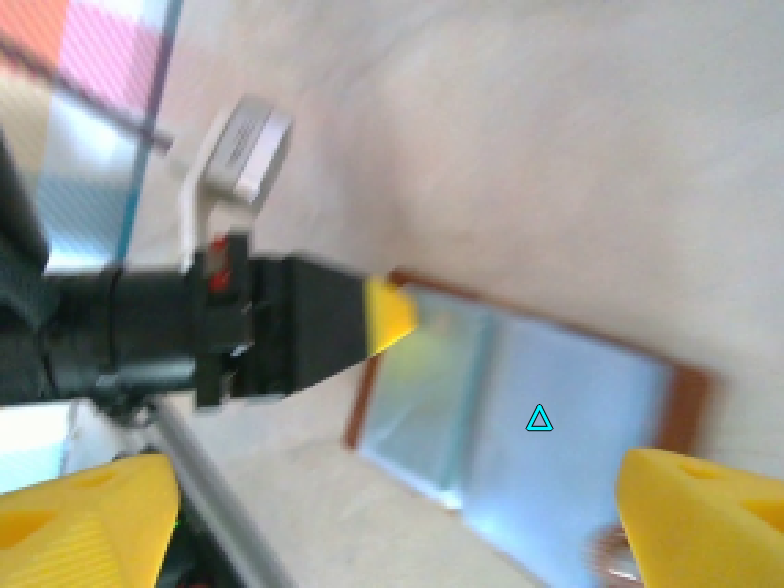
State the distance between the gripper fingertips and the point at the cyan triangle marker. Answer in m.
0.113 m
